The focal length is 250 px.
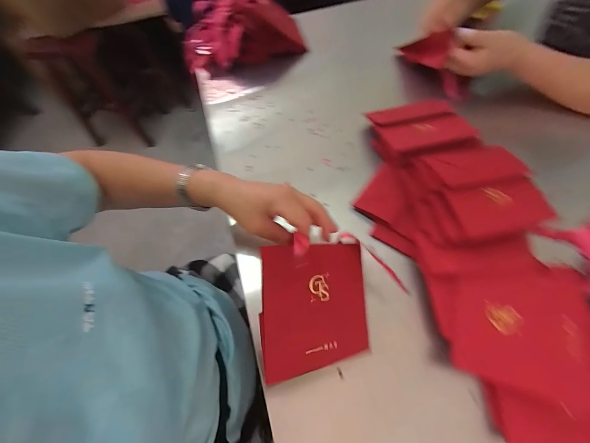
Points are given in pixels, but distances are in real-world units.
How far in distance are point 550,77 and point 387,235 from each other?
44.2 centimetres

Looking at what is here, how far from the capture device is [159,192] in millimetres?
317

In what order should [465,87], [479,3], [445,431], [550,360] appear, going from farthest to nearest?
[479,3]
[465,87]
[445,431]
[550,360]

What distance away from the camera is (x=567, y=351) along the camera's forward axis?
279 mm

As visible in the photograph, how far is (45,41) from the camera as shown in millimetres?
1134

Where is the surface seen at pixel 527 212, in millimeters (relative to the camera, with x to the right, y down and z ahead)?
(306, -11, 326)

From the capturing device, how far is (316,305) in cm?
28.9

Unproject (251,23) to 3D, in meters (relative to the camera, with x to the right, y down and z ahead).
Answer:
(-0.094, -0.430, 0.542)

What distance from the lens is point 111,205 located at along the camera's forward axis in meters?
0.35

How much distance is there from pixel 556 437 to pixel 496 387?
6.4 cm

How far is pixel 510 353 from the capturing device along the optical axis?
28.0 centimetres

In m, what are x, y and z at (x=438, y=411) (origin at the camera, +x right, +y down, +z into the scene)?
(0.217, 0.287, 0.374)

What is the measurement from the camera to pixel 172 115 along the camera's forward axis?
1618mm

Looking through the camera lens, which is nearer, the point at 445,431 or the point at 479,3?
the point at 445,431

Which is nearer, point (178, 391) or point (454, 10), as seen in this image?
point (178, 391)

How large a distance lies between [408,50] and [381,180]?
0.34 metres

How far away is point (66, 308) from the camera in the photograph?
19.4 centimetres

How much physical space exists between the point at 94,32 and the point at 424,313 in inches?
65.57

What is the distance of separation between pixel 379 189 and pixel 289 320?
25.3 centimetres

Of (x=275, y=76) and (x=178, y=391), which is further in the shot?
(x=275, y=76)

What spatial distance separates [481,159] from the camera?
0.37 metres

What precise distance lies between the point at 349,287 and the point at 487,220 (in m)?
0.20

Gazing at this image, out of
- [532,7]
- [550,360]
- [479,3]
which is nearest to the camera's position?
[550,360]
